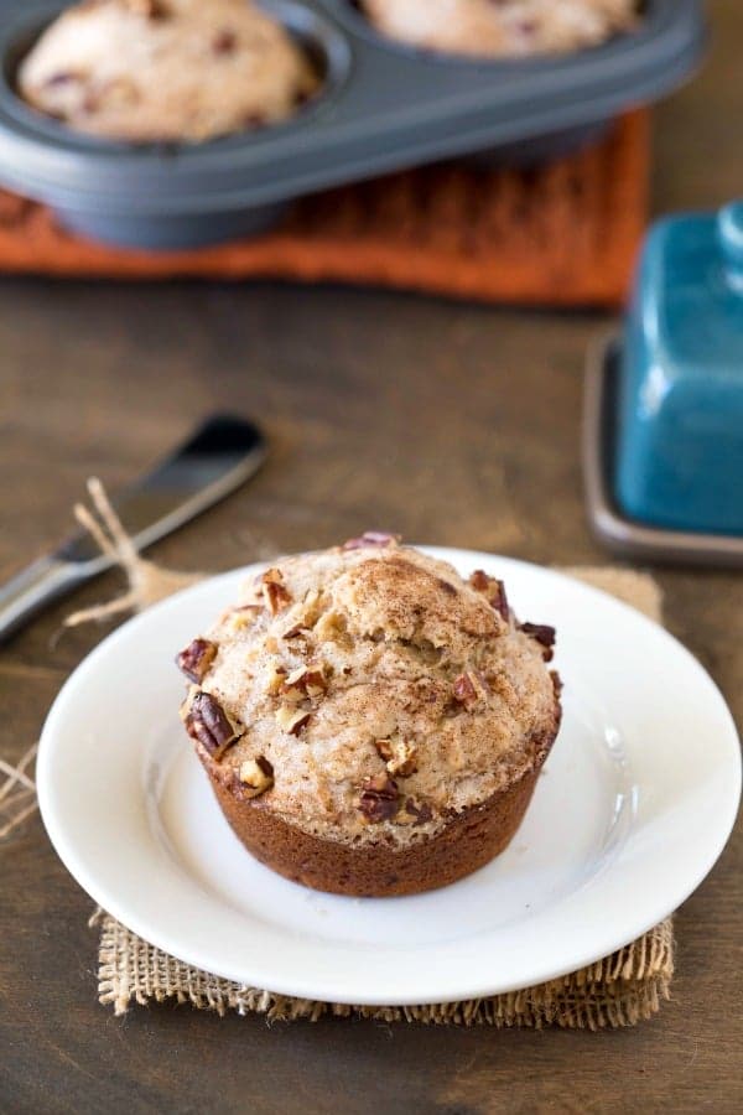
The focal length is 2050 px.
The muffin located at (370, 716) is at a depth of 47 cm.
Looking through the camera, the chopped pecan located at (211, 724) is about 47 cm away.
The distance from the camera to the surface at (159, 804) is 51 cm.
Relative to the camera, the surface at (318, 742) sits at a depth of 47 cm.
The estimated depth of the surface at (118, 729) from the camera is 52 cm.
